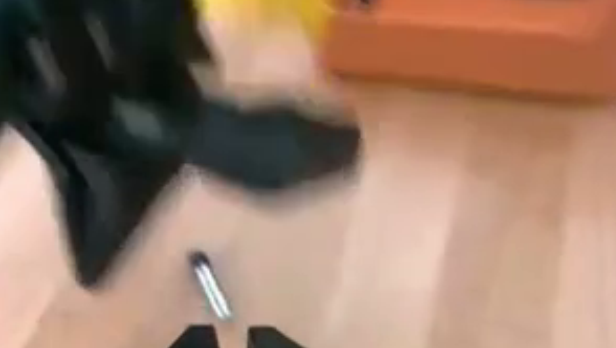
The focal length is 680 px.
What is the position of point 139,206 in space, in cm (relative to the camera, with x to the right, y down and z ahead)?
(-6.4, 1.2, 25.3)

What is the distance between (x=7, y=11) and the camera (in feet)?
0.627

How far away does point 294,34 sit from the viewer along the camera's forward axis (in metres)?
0.466

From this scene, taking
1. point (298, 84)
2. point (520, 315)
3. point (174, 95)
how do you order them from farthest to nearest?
point (298, 84) → point (520, 315) → point (174, 95)

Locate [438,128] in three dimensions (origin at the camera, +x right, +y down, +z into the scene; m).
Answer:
(0.068, -0.023, 0.386)

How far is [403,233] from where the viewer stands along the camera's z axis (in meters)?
0.341

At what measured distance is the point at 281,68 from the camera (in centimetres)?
44.3

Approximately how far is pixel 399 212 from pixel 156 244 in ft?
0.416

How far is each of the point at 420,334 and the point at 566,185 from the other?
106 mm

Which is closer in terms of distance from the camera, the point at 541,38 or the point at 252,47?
the point at 541,38

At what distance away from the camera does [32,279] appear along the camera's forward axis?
1.155ft

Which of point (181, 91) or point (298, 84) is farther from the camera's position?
point (298, 84)

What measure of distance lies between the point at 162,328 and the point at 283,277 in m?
0.064

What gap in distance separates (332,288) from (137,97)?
0.144 metres

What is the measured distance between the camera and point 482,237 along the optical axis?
13.11 inches

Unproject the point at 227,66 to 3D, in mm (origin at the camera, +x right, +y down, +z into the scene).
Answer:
(-54, -71, 454)

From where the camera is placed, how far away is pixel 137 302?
333 mm

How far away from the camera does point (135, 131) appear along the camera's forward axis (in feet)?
0.754

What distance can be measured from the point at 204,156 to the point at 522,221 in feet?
0.598

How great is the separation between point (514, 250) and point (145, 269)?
0.585 feet

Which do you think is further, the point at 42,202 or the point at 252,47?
the point at 252,47

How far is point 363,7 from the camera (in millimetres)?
456

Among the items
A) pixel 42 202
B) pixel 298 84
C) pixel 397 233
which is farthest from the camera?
pixel 298 84
